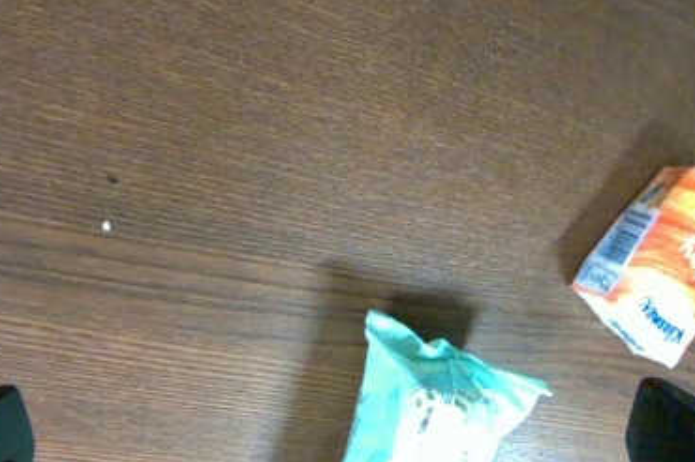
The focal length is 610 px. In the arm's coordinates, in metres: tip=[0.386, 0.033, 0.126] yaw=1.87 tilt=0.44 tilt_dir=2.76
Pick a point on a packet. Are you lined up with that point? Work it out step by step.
Packet: pixel (660, 269)
Where the gripper would land: (225, 250)
Gap right in the image ≈ 0.178 m
Gap up in the image ≈ -0.012 m
Image right, in the arm's axes = (cos(yaw), sin(yaw)) = (cos(1.87), sin(1.87)) = (-0.295, 0.956)
Image up, in the arm's axes = (-sin(yaw), cos(yaw)) = (-0.956, -0.295)
Move = gap right · image right + gap up · image up = 0.178 · (-0.295, 0.956) + (-0.012) · (-0.956, -0.295) = (-0.041, 0.174) m
New position = tip + move = (0.386, 0.033) + (-0.041, 0.174) = (0.345, 0.207) m
Distance to move = √((-0.041)² + 0.174²) = 0.179 m
Lined up (within 0.02 m)? 0.179 ≥ 0.02, so no
